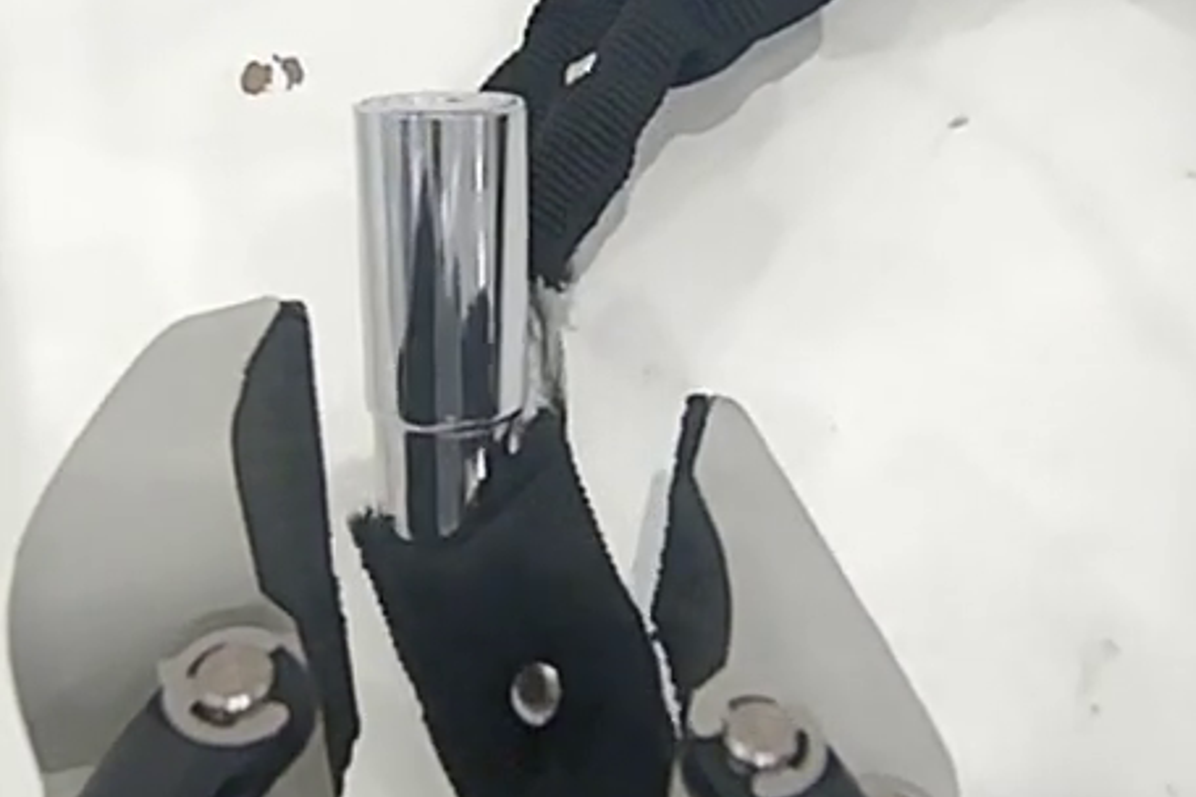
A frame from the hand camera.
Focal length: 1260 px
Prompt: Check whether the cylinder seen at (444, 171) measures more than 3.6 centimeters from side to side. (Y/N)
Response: N

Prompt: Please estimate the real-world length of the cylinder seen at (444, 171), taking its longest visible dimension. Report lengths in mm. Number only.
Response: 45

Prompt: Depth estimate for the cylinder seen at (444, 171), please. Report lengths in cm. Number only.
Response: 12.8

